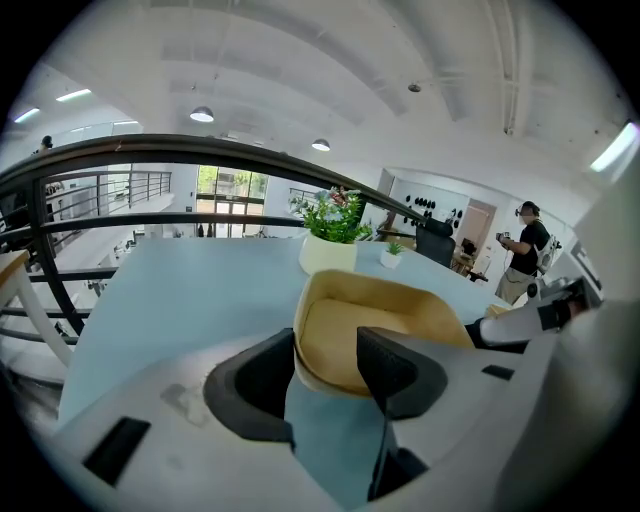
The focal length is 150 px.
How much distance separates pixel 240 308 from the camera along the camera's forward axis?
0.182 meters

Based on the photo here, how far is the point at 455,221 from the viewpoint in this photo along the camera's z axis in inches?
145.49

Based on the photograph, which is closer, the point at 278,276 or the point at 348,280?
the point at 348,280

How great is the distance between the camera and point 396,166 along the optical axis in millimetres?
3303

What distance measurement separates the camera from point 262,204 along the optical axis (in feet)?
21.117

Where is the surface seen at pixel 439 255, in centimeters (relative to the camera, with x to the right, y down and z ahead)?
(117.7, 0.8, 131.8)

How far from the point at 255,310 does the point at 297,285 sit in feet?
0.308

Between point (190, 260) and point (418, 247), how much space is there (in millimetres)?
1635

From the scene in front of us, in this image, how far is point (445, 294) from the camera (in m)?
0.378

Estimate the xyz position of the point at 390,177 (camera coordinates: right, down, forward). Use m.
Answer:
(2.256, -2.603, 4.532)

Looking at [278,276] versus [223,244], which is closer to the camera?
[278,276]

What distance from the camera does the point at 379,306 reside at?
0.149 meters

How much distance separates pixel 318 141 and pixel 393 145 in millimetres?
1988

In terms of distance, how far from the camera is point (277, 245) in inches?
16.22

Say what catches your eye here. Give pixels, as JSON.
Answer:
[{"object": "large tan rounded-rectangular plastic container", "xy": [352, 335]}]

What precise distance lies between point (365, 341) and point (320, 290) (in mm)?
71

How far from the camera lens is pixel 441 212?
3.983m

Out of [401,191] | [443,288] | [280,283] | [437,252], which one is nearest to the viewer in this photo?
[280,283]
